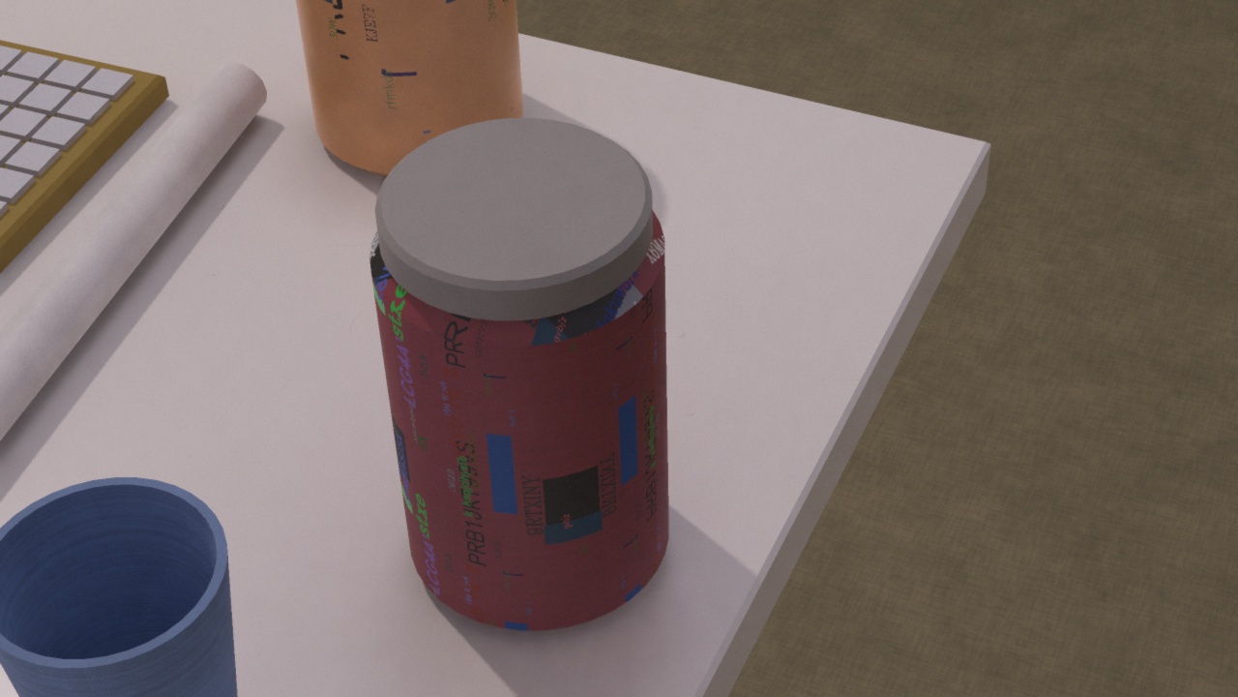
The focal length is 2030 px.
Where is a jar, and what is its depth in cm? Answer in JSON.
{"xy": [526, 369], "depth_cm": 58.0}
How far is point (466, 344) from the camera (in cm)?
57.6
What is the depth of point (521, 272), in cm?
56.7
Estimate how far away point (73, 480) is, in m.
0.721
